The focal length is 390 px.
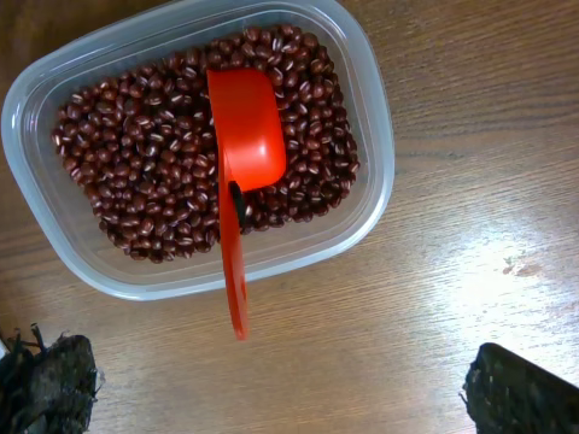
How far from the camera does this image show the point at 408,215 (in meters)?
0.248

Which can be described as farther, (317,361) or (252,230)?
(317,361)

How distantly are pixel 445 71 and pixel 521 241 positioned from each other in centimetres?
12.0

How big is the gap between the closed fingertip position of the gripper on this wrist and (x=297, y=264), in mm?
84

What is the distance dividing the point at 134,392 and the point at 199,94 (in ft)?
0.813

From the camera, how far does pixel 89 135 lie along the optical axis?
184 mm

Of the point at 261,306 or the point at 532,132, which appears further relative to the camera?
the point at 261,306

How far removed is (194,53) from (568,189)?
229 mm

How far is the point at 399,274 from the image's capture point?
262mm

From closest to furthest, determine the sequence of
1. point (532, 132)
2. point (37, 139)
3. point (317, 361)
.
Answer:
point (37, 139), point (532, 132), point (317, 361)

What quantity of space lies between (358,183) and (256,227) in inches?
2.22

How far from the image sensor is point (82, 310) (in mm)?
283

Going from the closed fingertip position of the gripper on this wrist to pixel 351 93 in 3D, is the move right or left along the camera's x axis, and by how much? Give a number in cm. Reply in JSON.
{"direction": "right", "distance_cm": 2.7}

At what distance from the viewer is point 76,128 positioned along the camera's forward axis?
0.181m

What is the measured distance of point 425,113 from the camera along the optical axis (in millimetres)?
225

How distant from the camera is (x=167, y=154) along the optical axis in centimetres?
18.7

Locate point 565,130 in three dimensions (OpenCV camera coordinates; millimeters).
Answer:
(160, -50, 225)

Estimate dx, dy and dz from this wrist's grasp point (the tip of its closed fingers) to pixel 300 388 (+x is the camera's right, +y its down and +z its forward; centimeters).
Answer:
(0.9, 9.7, 20.5)

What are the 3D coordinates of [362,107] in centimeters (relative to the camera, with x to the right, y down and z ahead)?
(2.9, -4.4, 15.7)

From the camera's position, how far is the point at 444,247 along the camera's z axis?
255 millimetres

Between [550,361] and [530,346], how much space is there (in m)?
0.021

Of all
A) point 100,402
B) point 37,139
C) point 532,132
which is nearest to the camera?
point 37,139

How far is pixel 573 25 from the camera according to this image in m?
0.206

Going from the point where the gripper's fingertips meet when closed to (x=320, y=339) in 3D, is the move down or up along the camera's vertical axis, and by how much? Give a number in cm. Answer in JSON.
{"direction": "down", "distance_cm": 5.4}

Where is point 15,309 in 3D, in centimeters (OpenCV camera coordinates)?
(-20.2, 6.8, 28.5)

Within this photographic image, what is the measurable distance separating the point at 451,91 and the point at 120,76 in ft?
0.574

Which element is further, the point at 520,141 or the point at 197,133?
the point at 520,141
